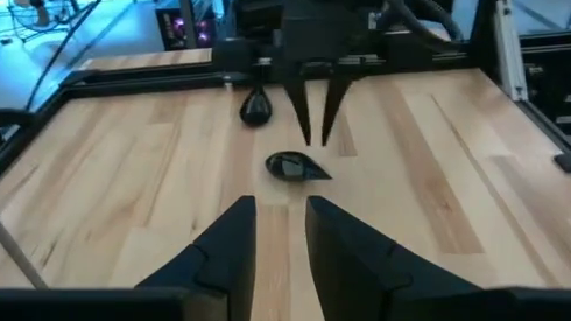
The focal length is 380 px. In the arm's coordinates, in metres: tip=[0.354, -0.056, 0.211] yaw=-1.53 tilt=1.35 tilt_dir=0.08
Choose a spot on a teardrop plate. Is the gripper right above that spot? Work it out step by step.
Teardrop plate: pixel (295, 165)
Where the gripper would land: below the picture
Offset right in the picture ≈ 0.015 m
Offset up in the picture ≈ 0.290 m
Picture right, in the arm's axes = (cos(yaw), sin(yaw)) = (cos(-1.53), sin(-1.53)) = (0.041, -0.999)
Picture up, in the arm's axes = (-sin(yaw), cos(yaw)) = (0.999, 0.041)
Move = offset right × picture right + offset up × picture up = 0.015 × (0.041, -0.999) + 0.290 × (0.999, 0.041) = (0.290, -0.003) m
New position = tip + move = (0.354, -0.056) + (0.290, -0.003) = (0.644, -0.059) m
Length of the move = √(0.290² + (-0.003)²) = 0.290 m
Lined up (within 0.02 m)? 0.290 ≥ 0.02, so no
